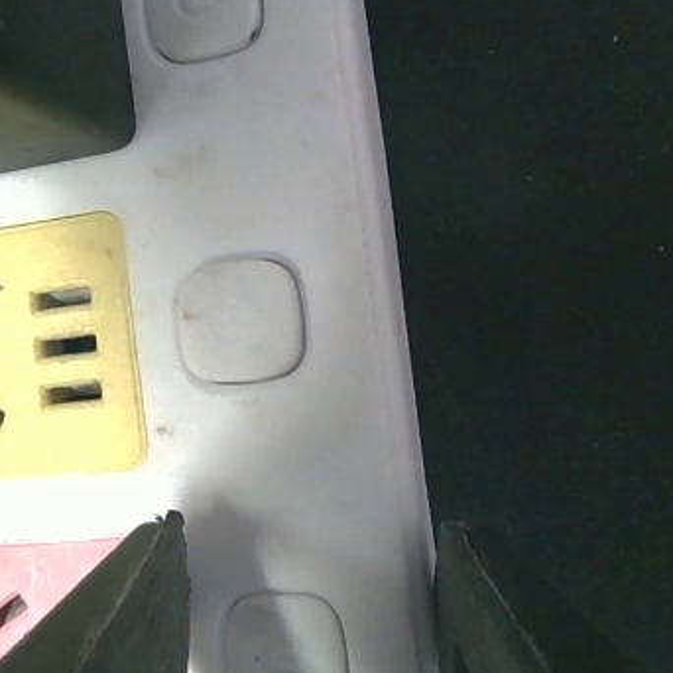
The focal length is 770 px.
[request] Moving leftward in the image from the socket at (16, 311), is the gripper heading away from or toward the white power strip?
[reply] away from
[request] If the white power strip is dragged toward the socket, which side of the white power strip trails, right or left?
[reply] right
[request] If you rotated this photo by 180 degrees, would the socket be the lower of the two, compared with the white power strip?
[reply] no
